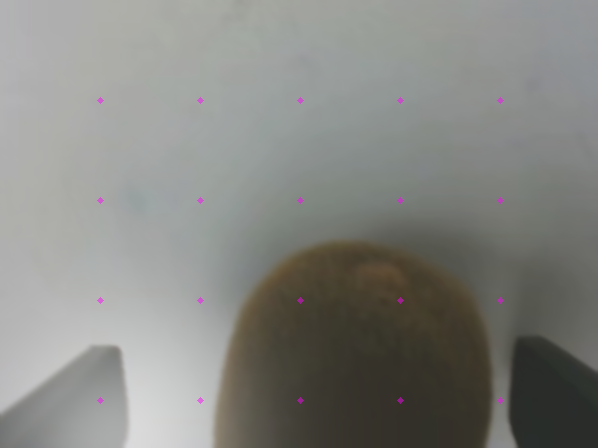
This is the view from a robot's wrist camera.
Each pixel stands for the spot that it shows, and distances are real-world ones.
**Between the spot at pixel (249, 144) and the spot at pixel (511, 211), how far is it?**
That's roughly 6.3 cm.

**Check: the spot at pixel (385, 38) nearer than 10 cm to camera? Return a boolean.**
False

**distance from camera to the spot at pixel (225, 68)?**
13.2 cm or so.

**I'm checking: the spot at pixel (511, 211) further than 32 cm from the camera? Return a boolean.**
False

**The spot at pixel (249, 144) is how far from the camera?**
It's roughly 13.7 cm from the lens.

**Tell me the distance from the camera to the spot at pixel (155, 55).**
13.3 cm.

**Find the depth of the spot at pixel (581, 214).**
Maybe 12.6 cm.

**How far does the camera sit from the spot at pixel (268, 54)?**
About 12.9 cm.

